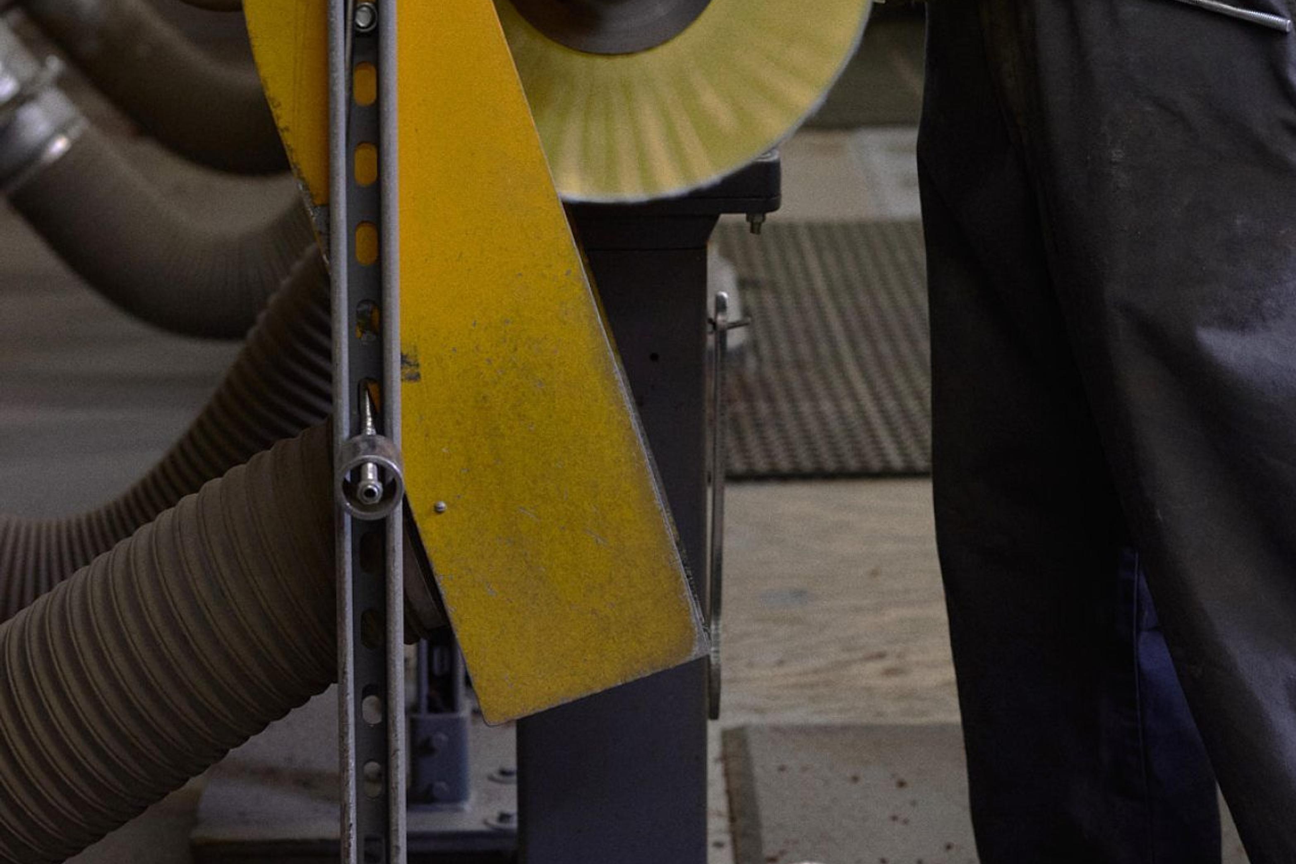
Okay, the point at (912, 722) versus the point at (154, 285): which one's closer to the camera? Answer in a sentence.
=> It looks like the point at (912, 722) is nearer.
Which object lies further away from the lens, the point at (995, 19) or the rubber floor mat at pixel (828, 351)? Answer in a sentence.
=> It would be the rubber floor mat at pixel (828, 351).
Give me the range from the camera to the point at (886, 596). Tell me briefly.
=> About 3.34 m.
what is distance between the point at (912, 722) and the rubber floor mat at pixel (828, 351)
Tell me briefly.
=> About 1.08 m.
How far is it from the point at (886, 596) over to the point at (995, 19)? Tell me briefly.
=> Straight line: 1.10 m.
